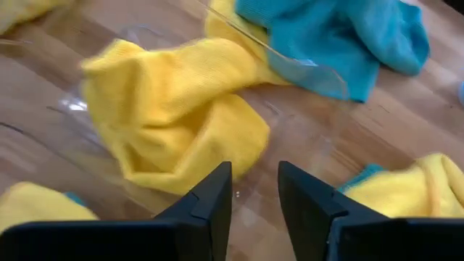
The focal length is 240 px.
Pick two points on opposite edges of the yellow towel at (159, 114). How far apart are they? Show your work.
Real size ≈ 14.1 cm
Edges: (96, 128), (240, 98)
Size in pixels = sqrt((240 - 96)^2 + (128 - 98)^2) = 147 px
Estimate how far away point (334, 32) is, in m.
0.28
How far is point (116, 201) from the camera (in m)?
0.25
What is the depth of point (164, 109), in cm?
20.2
